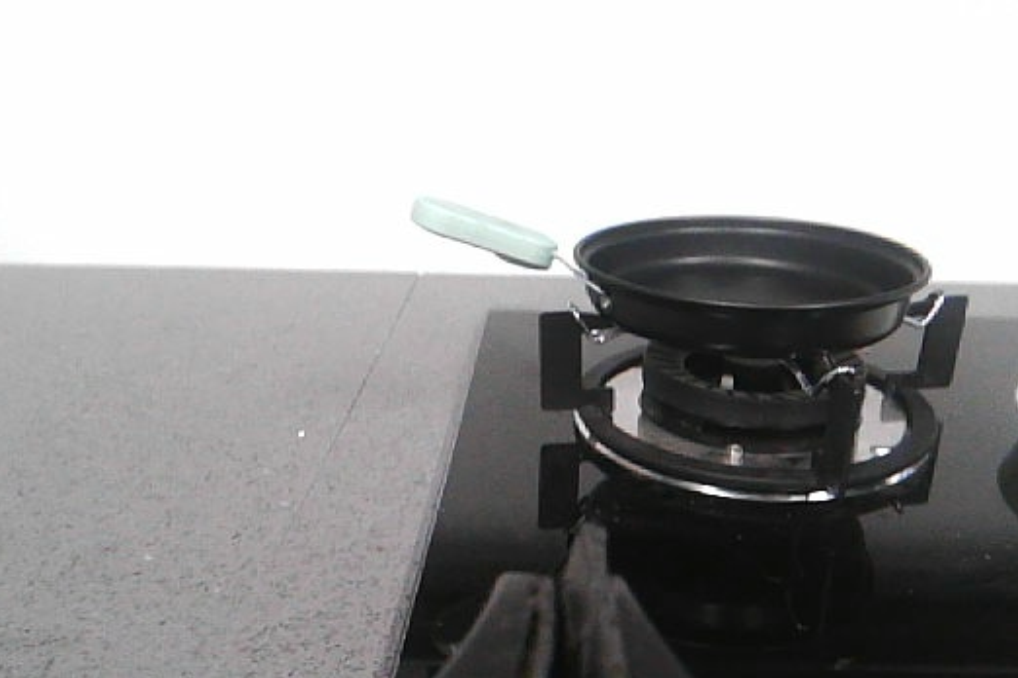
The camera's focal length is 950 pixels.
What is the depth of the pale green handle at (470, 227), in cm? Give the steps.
Actual size ≈ 6.1 cm
Edge pixels: (414, 208), (552, 256)
Size in pixels = √((552 - 414)² + (256 - 208)²) = 146 px
Depth = focal length · actual size / size in pixels = 950 · 6.1 / 146 = 39.7 cm
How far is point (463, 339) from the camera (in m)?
0.609
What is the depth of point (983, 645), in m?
0.331
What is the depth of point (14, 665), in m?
0.319
